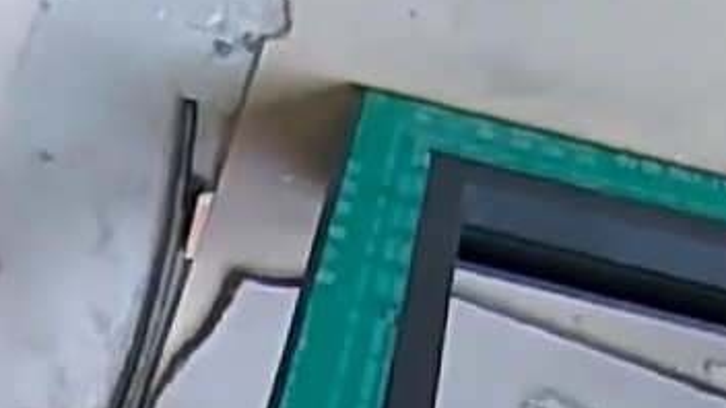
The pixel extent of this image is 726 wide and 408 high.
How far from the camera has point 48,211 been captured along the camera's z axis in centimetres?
84.3

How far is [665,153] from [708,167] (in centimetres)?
2.6

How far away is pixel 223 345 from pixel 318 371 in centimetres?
21.8

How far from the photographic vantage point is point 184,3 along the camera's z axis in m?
0.826

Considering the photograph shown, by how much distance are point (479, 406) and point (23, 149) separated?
0.297m

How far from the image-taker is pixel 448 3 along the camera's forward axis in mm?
820

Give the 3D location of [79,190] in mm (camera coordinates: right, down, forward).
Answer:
(-162, -8, 841)

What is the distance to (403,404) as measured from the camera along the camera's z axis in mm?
623

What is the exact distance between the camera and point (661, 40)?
2.688 feet

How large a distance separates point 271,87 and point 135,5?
8.9 cm

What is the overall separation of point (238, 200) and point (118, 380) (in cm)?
12.6

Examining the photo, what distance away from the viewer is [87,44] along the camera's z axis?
2.725ft

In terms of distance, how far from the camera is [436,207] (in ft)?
2.436

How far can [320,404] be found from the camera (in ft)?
2.009

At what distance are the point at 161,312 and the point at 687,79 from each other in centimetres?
32.6

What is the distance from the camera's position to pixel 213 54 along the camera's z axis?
826mm

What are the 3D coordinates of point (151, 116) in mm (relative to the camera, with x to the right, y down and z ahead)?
(-119, -50, 832)

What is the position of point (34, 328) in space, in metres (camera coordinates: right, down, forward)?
(-0.189, 0.072, 0.849)
